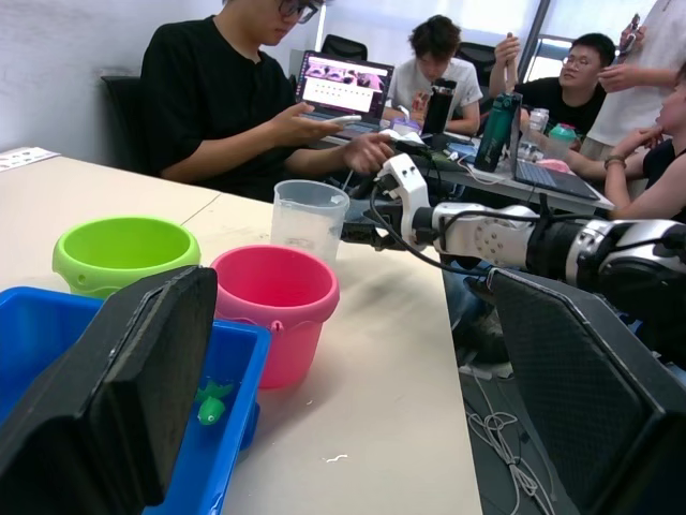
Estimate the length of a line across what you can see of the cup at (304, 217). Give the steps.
True size ≈ 8.5 cm
Edges: (273, 210), (341, 227)
Size in the image = √((341 - 273)² + (227 - 210)²) = 70 px
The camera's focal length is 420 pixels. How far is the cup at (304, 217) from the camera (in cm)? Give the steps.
Distance from the camera = focal length · true size / size in the image = 420 · 8.5 / 70 = 51.0 cm
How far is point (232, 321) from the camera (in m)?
0.323
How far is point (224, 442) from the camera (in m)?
0.227
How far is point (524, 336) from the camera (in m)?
0.082
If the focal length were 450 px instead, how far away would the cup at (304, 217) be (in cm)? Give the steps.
Distance from the camera = focal length · true size / size in the image = 450 · 8.5 / 70 = 54.6 cm
